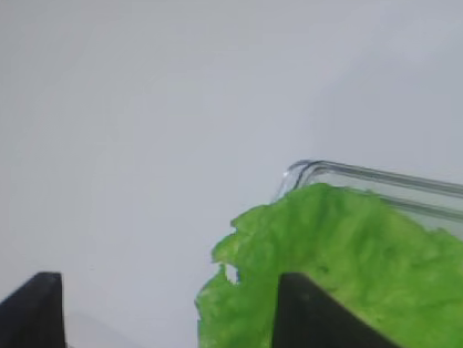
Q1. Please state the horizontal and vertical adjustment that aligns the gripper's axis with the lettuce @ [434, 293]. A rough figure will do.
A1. 10 cm right and 4 cm down

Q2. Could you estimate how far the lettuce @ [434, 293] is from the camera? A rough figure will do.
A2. Approx. 21 cm

